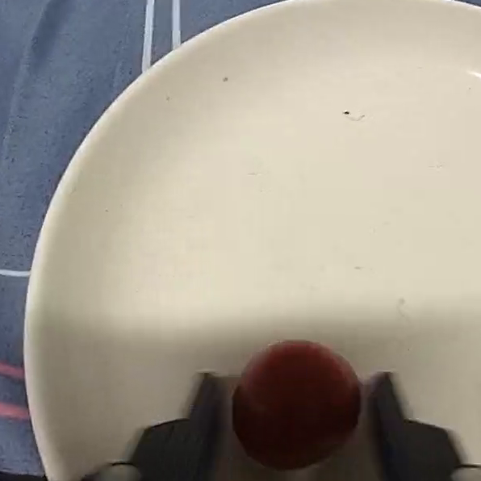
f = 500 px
the glossy red fruit width estimate: 2.9 cm
which farther the glossy red fruit or the round white plate: the round white plate
